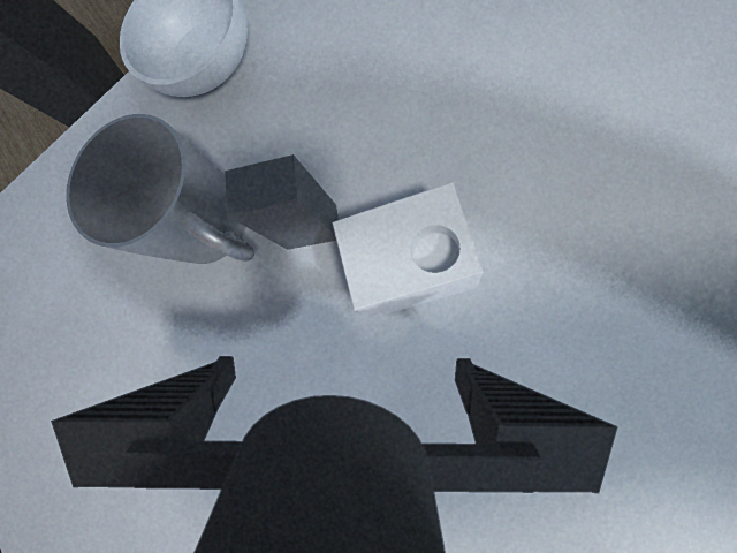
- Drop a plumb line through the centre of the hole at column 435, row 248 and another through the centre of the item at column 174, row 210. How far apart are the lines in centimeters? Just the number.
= 17.3
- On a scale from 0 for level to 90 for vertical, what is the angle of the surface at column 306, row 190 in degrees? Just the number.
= 90
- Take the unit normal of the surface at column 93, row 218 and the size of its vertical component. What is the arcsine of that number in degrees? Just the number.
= 3
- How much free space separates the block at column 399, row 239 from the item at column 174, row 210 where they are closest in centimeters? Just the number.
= 5.7
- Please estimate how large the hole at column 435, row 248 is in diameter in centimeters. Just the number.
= 2.4
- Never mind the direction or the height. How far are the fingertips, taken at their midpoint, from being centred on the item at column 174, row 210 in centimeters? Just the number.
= 16.2
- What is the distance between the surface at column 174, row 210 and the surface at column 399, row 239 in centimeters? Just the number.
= 11.9
